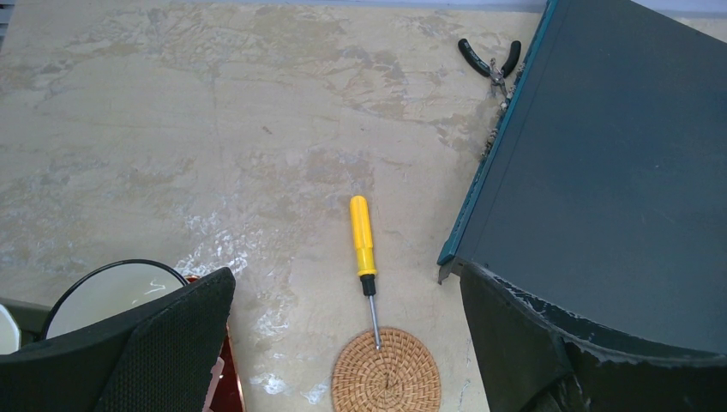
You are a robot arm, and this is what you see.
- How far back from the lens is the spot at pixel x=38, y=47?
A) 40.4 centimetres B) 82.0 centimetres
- A
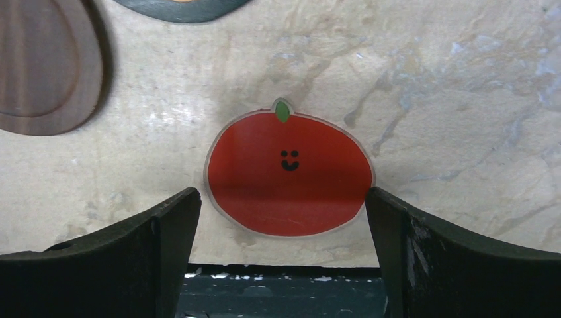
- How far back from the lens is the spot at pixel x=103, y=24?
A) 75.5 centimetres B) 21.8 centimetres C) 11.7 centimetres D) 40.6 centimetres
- C
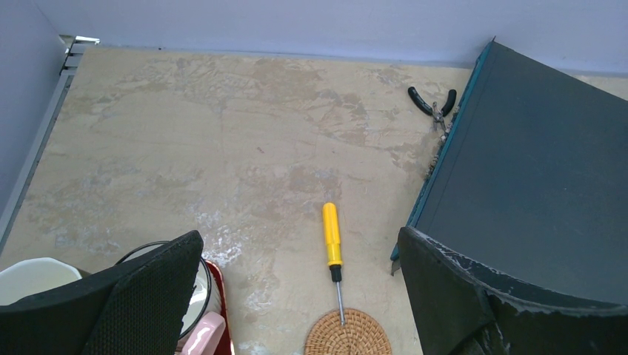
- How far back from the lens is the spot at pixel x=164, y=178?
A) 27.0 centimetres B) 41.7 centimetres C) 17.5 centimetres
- B
